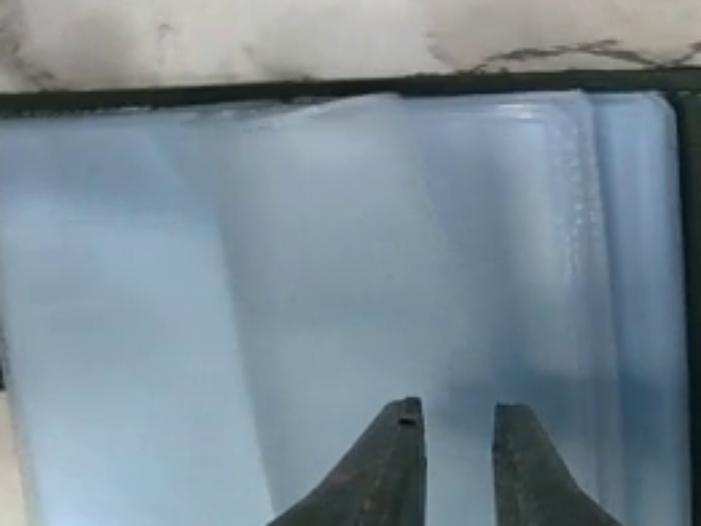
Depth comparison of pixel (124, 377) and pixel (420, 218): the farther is pixel (124, 377).
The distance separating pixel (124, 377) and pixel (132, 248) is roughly 2.5 cm.
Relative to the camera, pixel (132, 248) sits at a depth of 20.0 cm.
